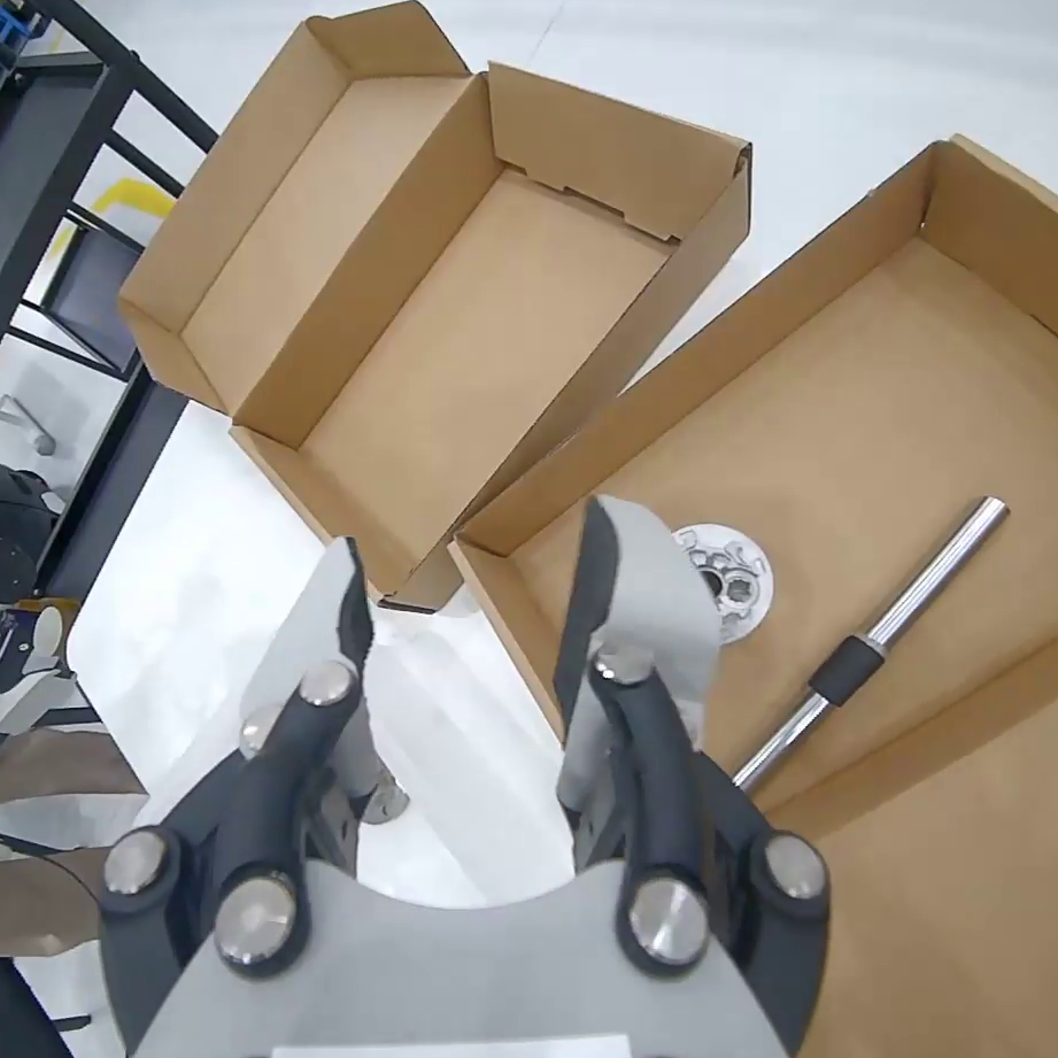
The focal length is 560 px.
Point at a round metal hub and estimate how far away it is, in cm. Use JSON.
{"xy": [728, 586], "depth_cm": 26.9}
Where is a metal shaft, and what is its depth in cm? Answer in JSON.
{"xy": [875, 646], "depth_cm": 26.2}
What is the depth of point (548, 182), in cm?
41.2
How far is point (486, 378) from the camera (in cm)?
40.7
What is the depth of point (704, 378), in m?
0.316
